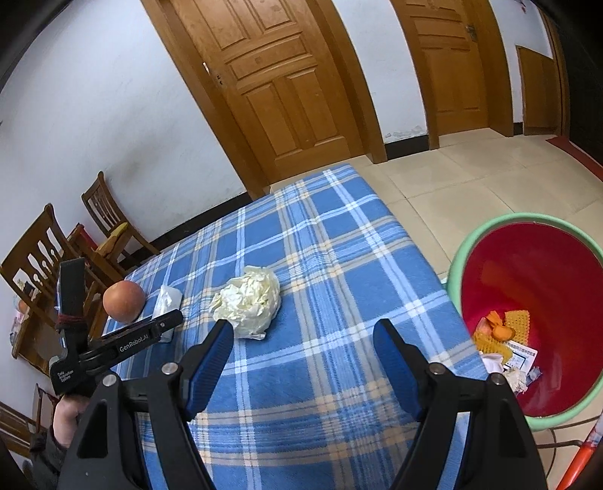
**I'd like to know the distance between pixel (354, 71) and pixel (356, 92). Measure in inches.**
~5.8in

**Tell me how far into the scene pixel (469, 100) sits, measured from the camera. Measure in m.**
~1.172m

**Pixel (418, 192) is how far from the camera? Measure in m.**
~1.102m

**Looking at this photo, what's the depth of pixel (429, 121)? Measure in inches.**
~46.6in

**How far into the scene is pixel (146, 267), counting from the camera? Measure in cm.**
~40.6cm

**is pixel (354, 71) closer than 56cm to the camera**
no

